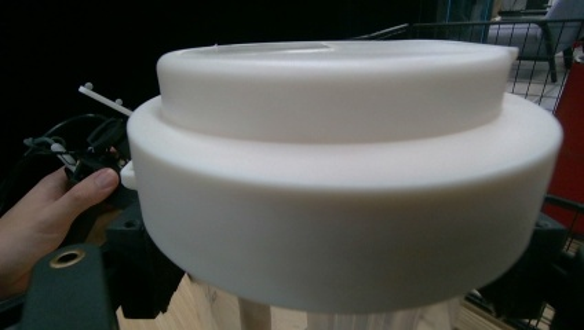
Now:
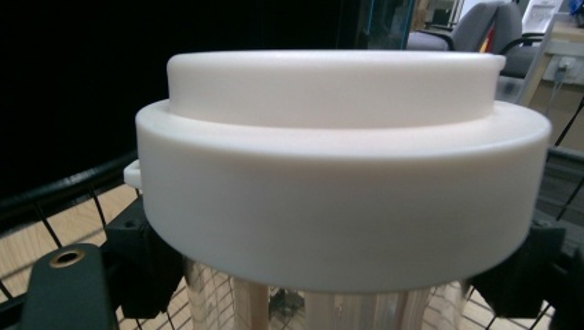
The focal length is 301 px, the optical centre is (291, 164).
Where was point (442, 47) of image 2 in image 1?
[535, 32]
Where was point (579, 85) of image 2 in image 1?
out of view
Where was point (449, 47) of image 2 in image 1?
[543, 31]
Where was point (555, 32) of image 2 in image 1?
out of view
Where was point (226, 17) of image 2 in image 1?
[321, 24]
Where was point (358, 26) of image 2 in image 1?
[437, 18]
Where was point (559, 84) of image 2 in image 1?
out of view
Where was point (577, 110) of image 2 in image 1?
out of view
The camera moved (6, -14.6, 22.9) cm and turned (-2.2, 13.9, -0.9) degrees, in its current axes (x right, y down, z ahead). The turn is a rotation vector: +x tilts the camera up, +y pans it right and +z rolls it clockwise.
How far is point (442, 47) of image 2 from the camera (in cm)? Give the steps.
In image 1: (535, 32)
Lens distortion: small
Without the rotation = (535, 32) rotated by (2.2, -13.9, 0.9) degrees = (437, 41)
Disparity in y = 41 - 47 = -6 px, too small to triangulate
Depth ≈ 280.4 cm
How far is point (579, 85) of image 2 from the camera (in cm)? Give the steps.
In image 1: out of view, so can't triangulate
Depth ≈ 101.6 cm
